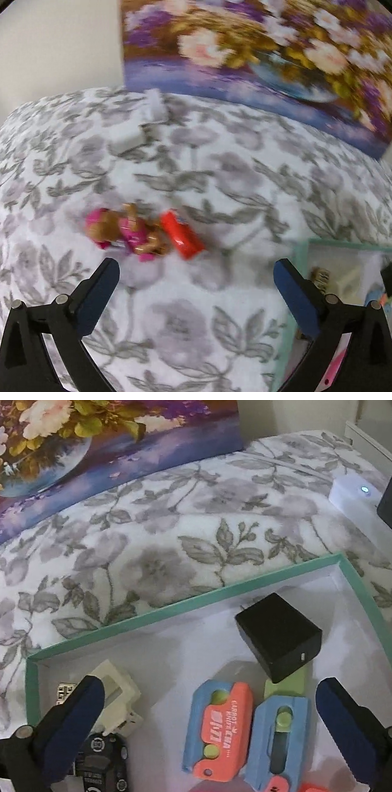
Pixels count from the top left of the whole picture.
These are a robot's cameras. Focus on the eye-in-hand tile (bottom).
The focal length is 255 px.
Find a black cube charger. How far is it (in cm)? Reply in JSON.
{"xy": [280, 638], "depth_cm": 15.6}
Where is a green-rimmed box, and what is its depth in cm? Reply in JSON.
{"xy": [366, 599], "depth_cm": 17.2}
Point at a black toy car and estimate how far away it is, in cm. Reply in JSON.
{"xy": [106, 777], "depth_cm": 13.5}
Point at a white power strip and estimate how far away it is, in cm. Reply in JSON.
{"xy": [357, 502], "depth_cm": 21.9}
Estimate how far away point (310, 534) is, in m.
0.23
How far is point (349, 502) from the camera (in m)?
0.23
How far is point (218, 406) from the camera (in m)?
0.26
